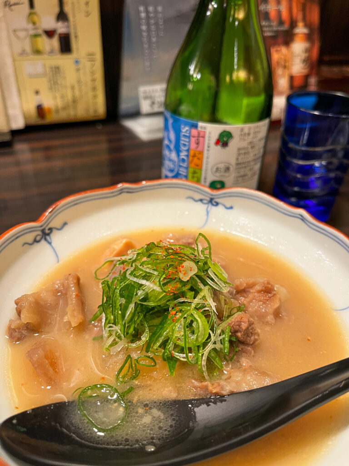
farther from camera (the white bottle label seen at [213, 152] vs the pork meat piece seen at [240, 381]) ... the white bottle label
additional distance the spot at pixel [341, 251] beyond the sliced green onion seen at [102, 406] ... 6 cm
measured depth of the spot at pixel [285, 270] ... 27 cm
estimated depth of the shredded green onion topping ... 22 cm
the braised meat chunk seen at [48, 307] depth estimate ... 23 cm
depth at the spot at pixel [130, 215] ... 29 cm
the pork meat piece seen at [240, 381] to the braised meat chunk seen at [48, 307] dist ... 10 cm
line length the white bottle label seen at [213, 152] to the shredded green onion topping seen at [166, 307] ... 11 cm
